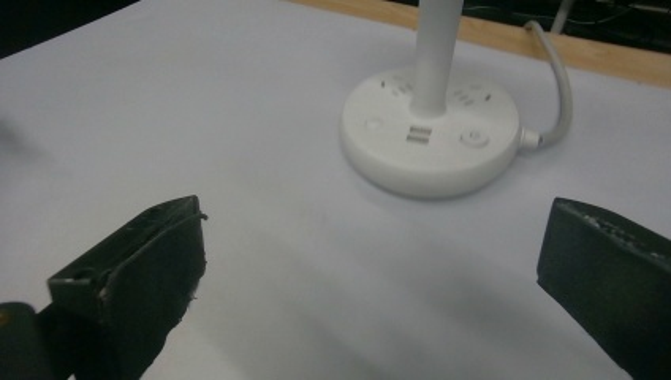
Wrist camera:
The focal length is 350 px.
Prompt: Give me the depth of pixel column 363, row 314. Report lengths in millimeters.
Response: 174mm

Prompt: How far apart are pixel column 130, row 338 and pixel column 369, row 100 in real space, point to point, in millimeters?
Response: 211mm

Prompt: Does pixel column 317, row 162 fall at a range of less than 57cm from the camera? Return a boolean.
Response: true

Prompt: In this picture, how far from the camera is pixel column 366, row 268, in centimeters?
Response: 19.0cm

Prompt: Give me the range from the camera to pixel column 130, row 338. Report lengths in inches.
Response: 2.4in

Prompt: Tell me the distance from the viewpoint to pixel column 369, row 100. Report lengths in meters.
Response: 0.242m

